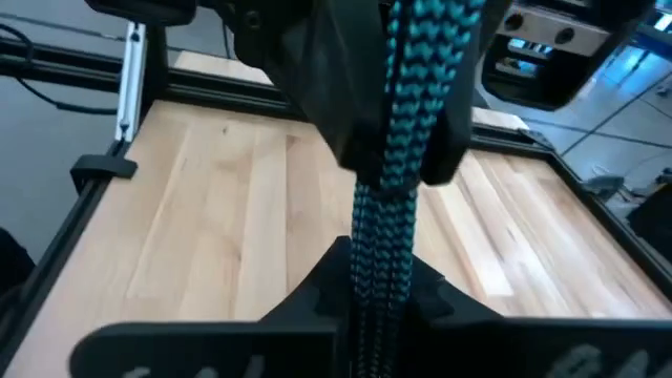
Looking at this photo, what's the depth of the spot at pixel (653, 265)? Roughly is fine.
~49 cm
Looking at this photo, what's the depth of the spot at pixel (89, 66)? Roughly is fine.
~51 cm
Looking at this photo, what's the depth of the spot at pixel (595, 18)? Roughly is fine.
~13 cm
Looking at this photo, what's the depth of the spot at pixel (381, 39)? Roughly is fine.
~6 cm
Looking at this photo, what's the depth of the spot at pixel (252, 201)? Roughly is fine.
~41 cm
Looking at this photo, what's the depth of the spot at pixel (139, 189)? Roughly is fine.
~38 cm
